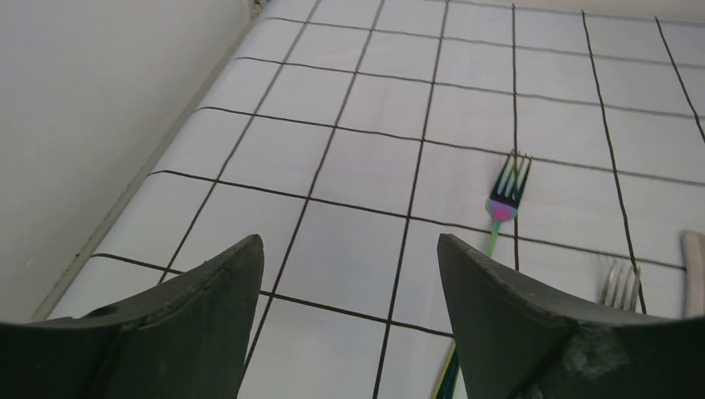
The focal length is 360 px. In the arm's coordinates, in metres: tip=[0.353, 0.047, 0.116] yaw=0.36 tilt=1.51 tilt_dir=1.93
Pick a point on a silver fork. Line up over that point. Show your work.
Silver fork: at (623, 283)
Going straight down, the gripper lands at: (356, 322)
Offset right in the picture ≈ 0.186 m
Offset up in the picture ≈ 0.025 m
Picture right, in the arm's axes = (cos(yaw), sin(yaw)) = (cos(0.36), sin(0.36)) = (0.936, 0.352)
Picture up, in the arm's axes = (-sin(yaw), cos(yaw)) = (-0.352, 0.936)
Move = offset right × picture right + offset up × picture up = 0.186 × (0.936, 0.352) + 0.025 × (-0.352, 0.936) = (0.165, 0.089) m
New position = tip + move = (0.353, 0.047) + (0.165, 0.089) = (0.518, 0.136) m
Distance to move = √(0.165² + 0.089²) = 0.187 m
Lined up to begin with (within 0.02 m)? 0.187 ≥ 0.02, so no
